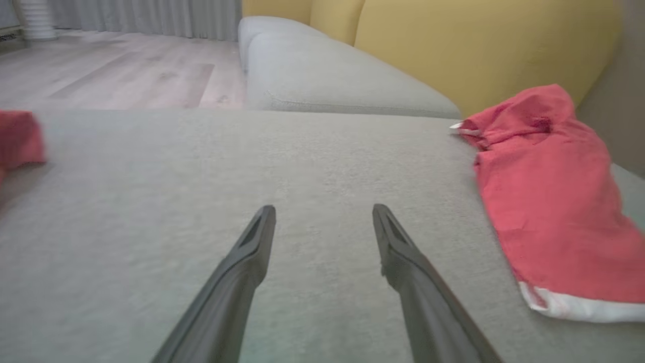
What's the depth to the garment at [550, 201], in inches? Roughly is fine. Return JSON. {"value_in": 8}
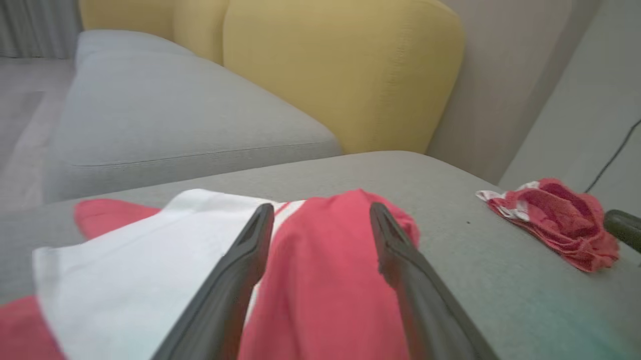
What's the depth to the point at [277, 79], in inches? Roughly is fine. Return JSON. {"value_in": 35}
